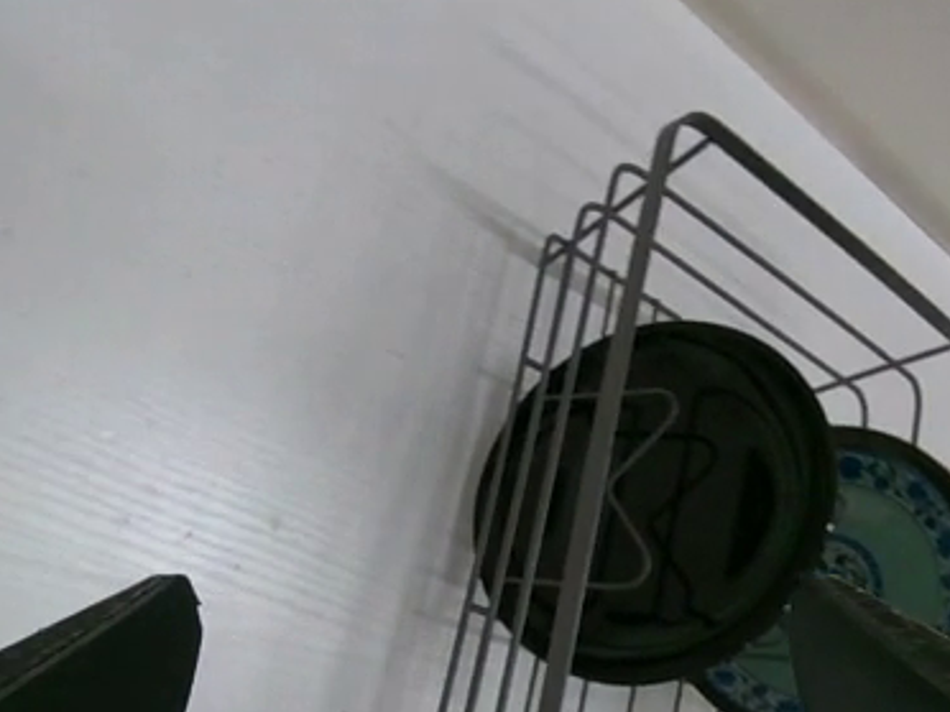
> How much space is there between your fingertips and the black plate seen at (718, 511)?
~24.0 centimetres
